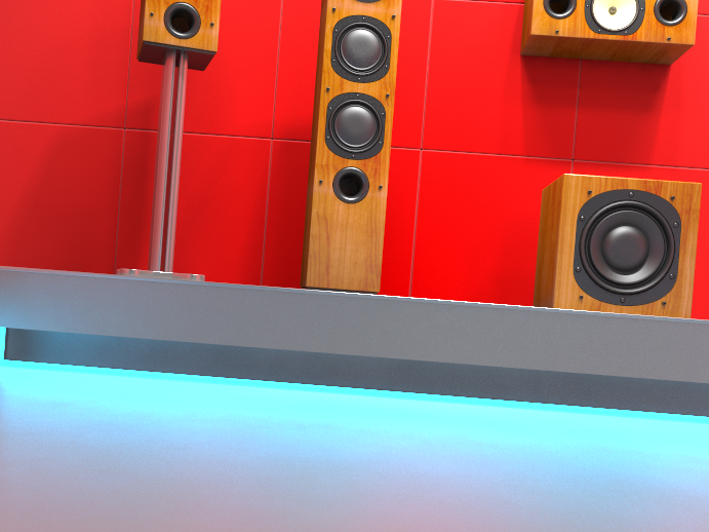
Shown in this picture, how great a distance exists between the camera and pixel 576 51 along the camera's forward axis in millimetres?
2957

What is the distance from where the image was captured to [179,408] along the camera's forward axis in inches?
69.2

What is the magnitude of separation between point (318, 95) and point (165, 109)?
429 mm

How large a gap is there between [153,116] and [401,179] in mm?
860

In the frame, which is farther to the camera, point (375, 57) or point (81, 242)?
point (81, 242)

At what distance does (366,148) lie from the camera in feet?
8.20

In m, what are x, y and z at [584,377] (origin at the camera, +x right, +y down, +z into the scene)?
(0.61, 0.30, 2.41)

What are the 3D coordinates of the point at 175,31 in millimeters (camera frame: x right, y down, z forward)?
(-489, -641, 2529)

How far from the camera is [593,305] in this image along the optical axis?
2.39 meters

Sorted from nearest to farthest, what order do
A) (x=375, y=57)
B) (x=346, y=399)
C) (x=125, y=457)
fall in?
(x=125, y=457) < (x=346, y=399) < (x=375, y=57)

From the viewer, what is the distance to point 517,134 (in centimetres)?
303

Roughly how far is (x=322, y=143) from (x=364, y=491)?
1.50m

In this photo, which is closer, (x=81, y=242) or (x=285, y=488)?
(x=285, y=488)

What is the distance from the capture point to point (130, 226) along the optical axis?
121 inches

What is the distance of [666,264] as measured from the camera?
2.39 meters

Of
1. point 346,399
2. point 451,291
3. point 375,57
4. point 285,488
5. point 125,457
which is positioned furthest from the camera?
point 451,291

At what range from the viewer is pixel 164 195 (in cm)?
255

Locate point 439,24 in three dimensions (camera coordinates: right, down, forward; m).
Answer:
(0.28, -0.80, 3.06)

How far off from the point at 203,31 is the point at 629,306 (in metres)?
1.38

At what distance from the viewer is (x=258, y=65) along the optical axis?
10.1 feet

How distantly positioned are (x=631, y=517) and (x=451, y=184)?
2028mm

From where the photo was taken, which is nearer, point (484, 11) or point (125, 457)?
point (125, 457)

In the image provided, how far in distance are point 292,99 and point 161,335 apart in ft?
3.68
